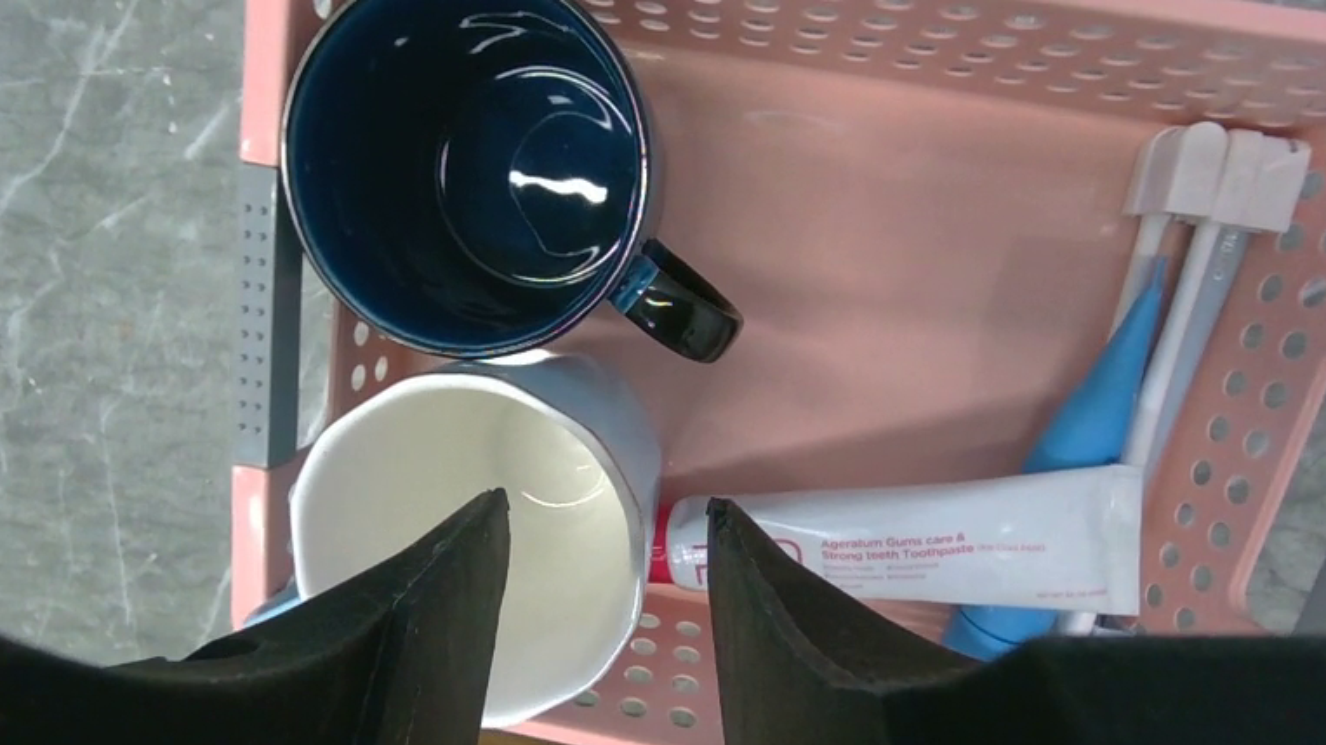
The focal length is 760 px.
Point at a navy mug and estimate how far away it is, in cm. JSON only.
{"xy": [473, 172], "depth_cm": 25.0}
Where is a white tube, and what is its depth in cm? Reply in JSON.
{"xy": [1026, 542], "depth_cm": 22.4}
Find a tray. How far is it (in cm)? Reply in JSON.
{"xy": [902, 138], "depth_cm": 24.1}
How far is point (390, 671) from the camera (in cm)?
7.8
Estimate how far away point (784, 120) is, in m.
0.24
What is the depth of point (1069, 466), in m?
0.23
